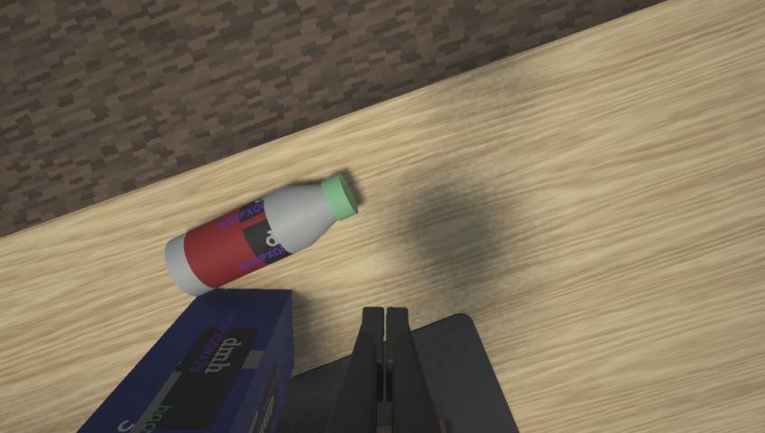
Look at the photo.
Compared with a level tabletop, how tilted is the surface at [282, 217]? 19 deg
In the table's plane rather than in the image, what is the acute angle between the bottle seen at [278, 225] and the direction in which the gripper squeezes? 25 deg
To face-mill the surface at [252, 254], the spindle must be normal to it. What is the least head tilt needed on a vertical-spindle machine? 18 deg
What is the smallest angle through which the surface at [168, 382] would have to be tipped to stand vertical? 0 deg
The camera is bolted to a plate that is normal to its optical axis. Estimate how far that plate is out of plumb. 74 deg
